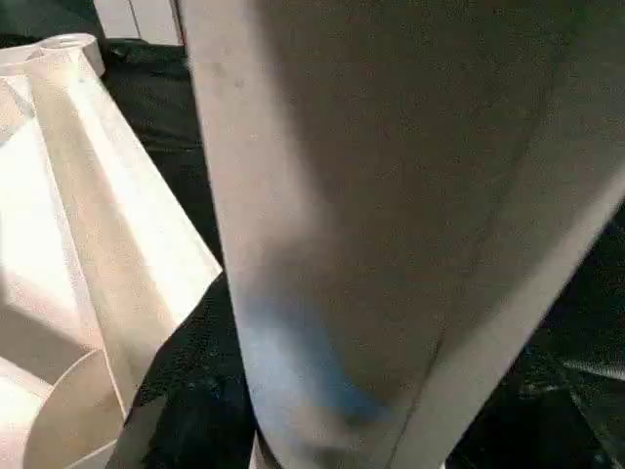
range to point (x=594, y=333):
0.223m
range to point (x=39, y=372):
0.185m
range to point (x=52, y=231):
0.261m
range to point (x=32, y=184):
0.298m
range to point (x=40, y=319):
0.207m
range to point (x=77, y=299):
0.218m
